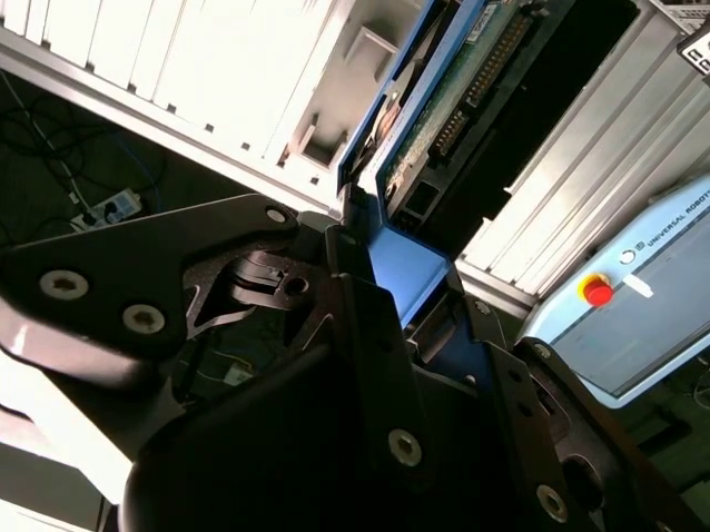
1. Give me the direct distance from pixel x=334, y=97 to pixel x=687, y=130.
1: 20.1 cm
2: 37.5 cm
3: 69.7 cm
2
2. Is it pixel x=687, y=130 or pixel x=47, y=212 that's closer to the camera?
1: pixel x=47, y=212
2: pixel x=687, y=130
2
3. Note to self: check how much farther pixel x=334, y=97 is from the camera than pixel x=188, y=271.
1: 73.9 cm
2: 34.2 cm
2
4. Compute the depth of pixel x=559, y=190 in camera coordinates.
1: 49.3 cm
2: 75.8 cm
1
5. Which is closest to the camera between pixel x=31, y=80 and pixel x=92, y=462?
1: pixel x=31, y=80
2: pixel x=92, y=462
2
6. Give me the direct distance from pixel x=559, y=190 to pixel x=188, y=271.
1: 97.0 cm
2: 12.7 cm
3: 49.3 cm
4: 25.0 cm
3
